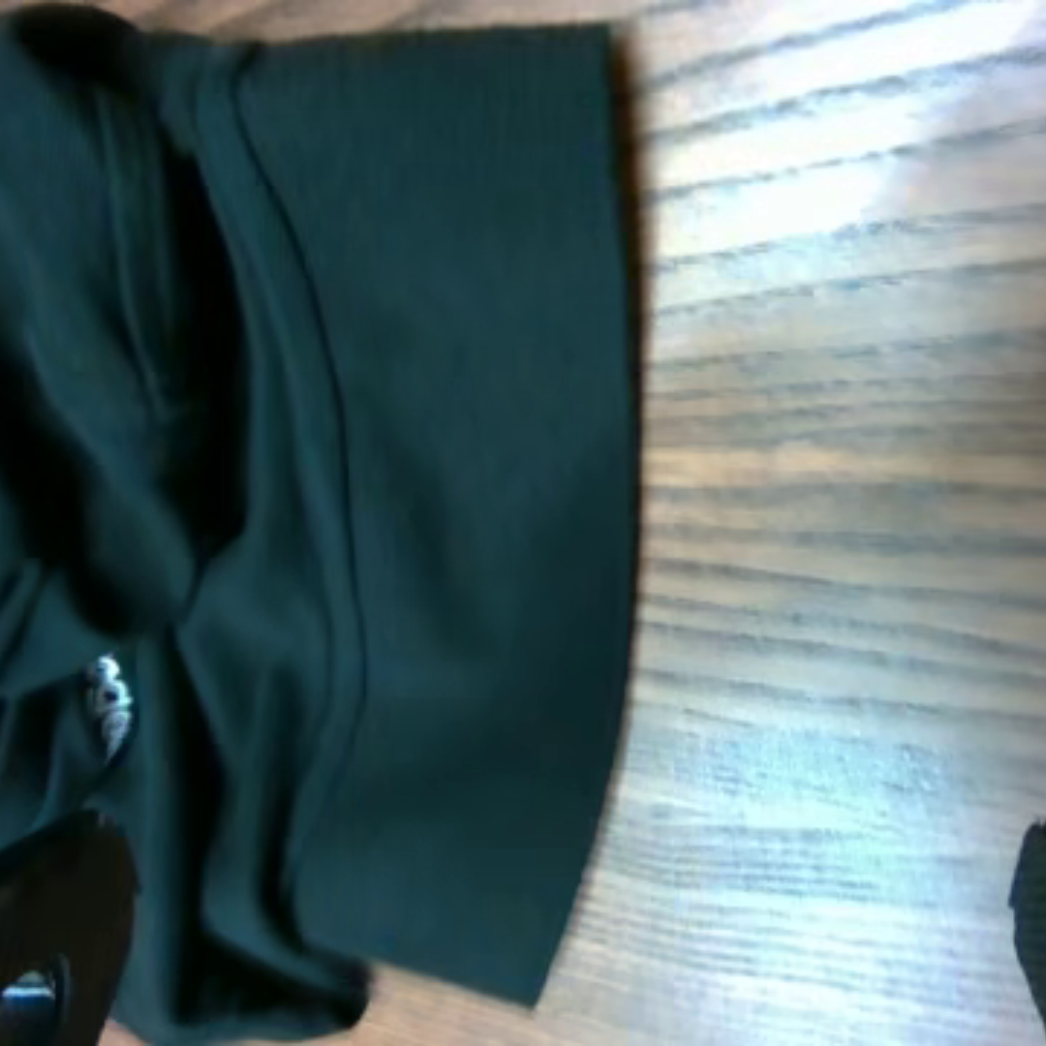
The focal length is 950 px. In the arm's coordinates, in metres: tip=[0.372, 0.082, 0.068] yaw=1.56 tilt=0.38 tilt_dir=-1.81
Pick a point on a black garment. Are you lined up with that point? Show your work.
Black garment: at (146, 323)
Where the gripper would land: (738, 579)
Gap right in the picture ≈ -0.091 m
Gap up in the picture ≈ 0.043 m
Picture right, in the arm's axes = (cos(yaw), sin(yaw)) = (cos(1.56), sin(1.56)) = (0.011, 1.000)
Picture up, in the arm's axes = (-sin(yaw), cos(yaw)) = (-1.000, 0.011)
Move = gap right × picture right + gap up × picture up = -0.091 × (0.011, 1.000) + 0.043 × (-1.000, 0.011) = (-0.044, -0.091) m
New position = tip + move = (0.372, 0.082) + (-0.044, -0.091) = (0.328, -0.009) m
Length of the move = √((-0.044)² + (-0.091)²) = 0.101 m
Lined up (within 0.02 m)? 0.101 ≥ 0.02, so no
